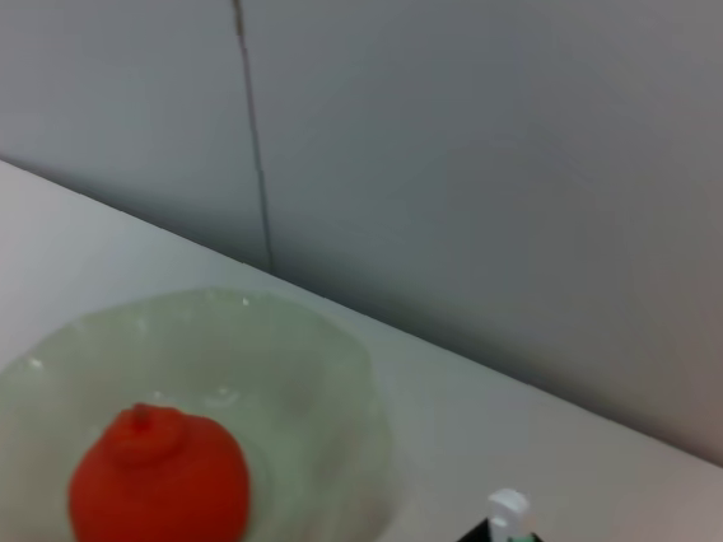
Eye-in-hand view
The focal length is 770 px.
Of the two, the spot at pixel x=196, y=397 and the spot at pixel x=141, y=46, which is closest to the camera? the spot at pixel x=196, y=397
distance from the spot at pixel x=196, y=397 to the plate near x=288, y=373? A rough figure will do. roughly 6 cm
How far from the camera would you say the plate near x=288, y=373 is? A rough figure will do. roughly 45 cm
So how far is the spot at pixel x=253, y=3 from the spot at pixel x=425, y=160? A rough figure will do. roughly 14 cm
